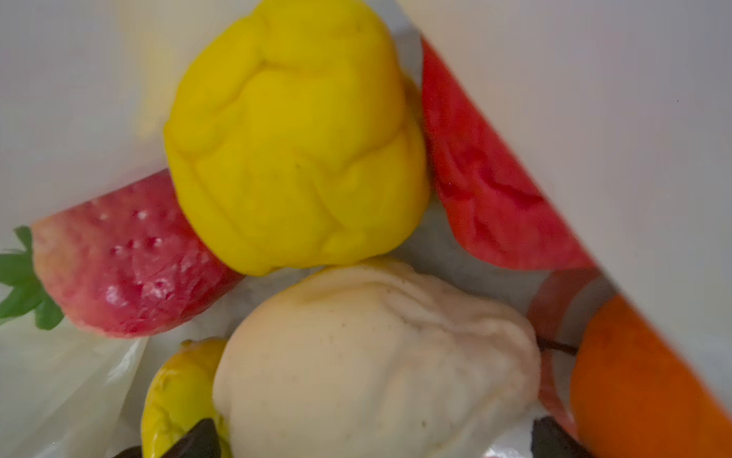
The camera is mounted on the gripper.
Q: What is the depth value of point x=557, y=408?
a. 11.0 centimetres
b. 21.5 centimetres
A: a
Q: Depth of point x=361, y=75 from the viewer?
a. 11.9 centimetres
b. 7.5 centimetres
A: b
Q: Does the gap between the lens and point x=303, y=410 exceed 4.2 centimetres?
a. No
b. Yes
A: b
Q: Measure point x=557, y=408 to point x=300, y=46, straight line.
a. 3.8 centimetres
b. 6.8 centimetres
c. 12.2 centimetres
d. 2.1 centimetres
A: c
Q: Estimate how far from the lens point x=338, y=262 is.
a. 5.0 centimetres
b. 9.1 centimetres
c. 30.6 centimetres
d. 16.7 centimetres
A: b
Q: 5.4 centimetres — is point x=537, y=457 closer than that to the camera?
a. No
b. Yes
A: a
